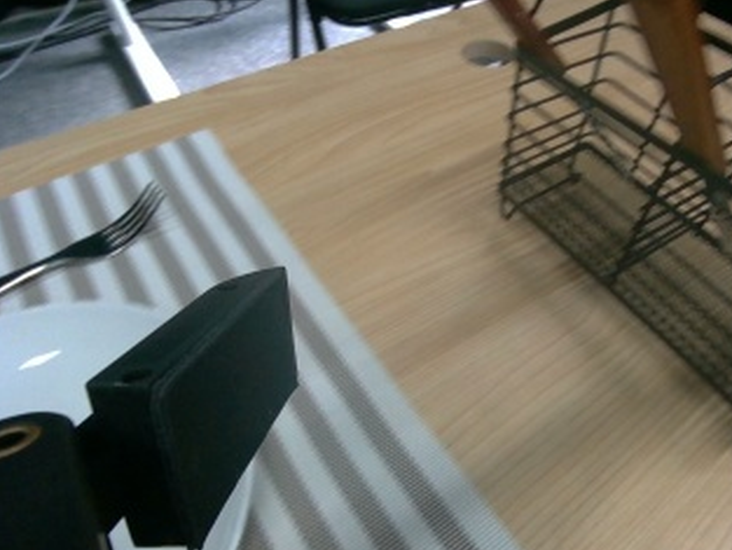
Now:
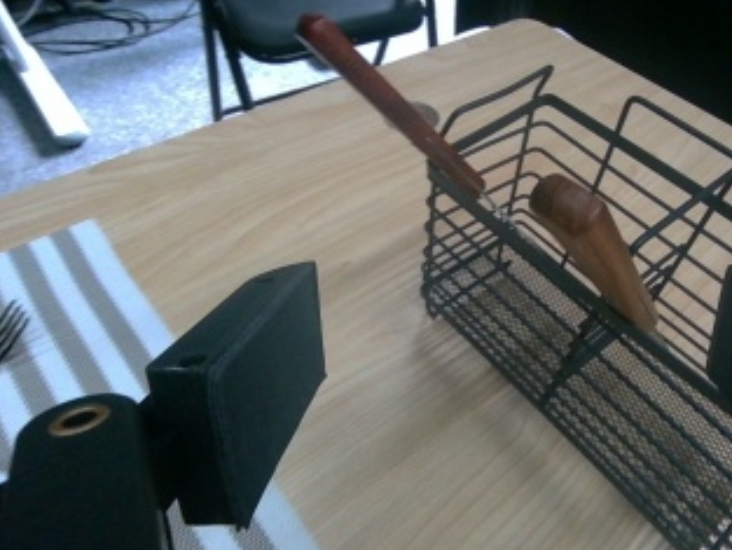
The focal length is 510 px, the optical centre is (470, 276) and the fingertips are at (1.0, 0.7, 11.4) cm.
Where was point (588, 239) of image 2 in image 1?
[672, 13]
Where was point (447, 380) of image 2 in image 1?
[520, 271]
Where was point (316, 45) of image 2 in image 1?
out of view
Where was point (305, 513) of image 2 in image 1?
[388, 366]
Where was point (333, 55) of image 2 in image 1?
out of view
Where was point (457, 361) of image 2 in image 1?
[529, 256]
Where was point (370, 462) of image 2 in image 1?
[448, 332]
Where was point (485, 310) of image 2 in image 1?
[561, 210]
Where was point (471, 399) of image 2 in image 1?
[541, 288]
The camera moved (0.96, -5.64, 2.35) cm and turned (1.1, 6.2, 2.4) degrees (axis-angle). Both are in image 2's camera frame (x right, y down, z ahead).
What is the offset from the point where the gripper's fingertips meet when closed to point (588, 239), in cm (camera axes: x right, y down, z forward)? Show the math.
Match in image 1: (672, 13)
Lens distortion: small
Without the rotation = (672, 13) rotated by (-1.1, -6.2, -2.4) degrees = (599, 27)
Disparity in y = 27 - 239 = -212 px
Pixels from centre = 27 - 276 = -249 px
Depth = (focal length * move down - pixels from centre * move ahead) / disparity = (510 * (-5.64) - (-249) * 2.35) / (-212) = (-2876.4 - (-585.15)) / (-212) = -2291.25 / (-212) = 10.8 cm
Right of the camera = (x - centre x) * depth / focal length = (588 - 470) * 10.8 / 510 = 2.5 cm
Down from the camera = (y - centre y) * depth / focal length = (239 - 276) * 10.8 / 510 = -0.8 cm
Offset = (right, down, depth) - fingertips = (2.5, -0.8, 10.8) - (1.0, 0.7, 11.4) = (1.5, -1.5, -0.6) cm
Between the fingers? maybe
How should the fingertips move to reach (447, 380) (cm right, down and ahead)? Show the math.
Match in image 1: (520, 271)
Lens distortion: small
Without the rotation = (520, 271) rotated by (-1.1, -6.2, -2.4) degrees = (465, 280)
Disparity in y = 280 - 380 = -100 px
Pixels from centre = 280 - 276 = 4 px
Depth = (focal length * move down - pixels from centre * move ahead) / disparity = (510 * (-5.64) - 4 * 2.35) / (-100) = (-2876.4 - 9.4) / (-100) = -2885.8 / (-100) = 28.9 cm
Right of the camera = (x - centre x) * depth / focal length = (447 - 470) * 28.9 / 510 = -1.3 cm
Down from the camera = (y - centre y) * depth / focal length = (380 - 276) * 28.9 / 510 = 5.9 cm
Offset = (right, down, depth) - fingertips = (-1.3, 5.9, 28.9) - (1.0, 0.7, 11.4) = (-2.3, 5.2, 17.5) cm
Between the fingers? no
